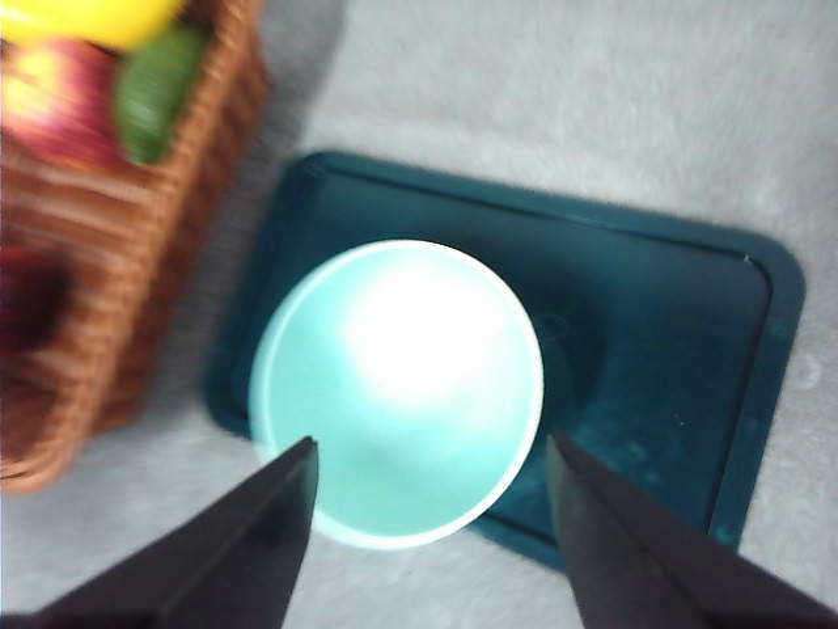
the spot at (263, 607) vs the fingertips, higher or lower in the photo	lower
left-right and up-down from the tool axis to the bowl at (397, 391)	2 centimeters to the left, 7 centimeters down
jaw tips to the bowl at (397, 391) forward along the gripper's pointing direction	16 centimeters
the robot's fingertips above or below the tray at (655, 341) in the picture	below
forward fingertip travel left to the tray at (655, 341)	14 centimeters
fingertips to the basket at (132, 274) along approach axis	17 centimeters
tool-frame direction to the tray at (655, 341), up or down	down
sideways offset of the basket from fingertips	14 centimeters to the left
